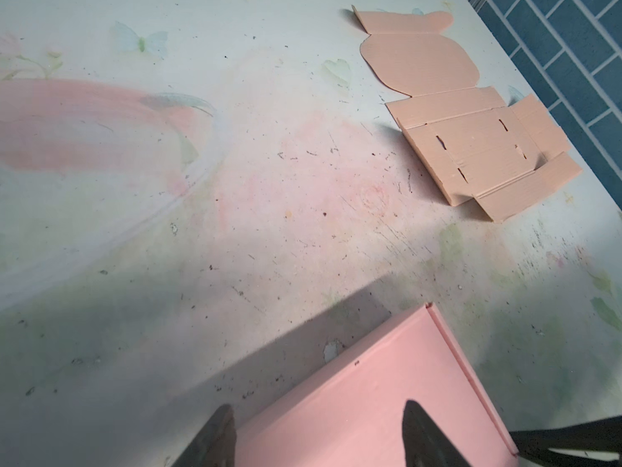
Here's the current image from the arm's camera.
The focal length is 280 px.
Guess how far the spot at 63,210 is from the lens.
185 millimetres
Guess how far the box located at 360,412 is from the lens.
147 millimetres
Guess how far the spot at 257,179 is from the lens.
240 millimetres
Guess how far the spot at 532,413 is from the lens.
234 millimetres
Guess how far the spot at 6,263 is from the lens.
164 millimetres
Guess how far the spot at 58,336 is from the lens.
157 millimetres
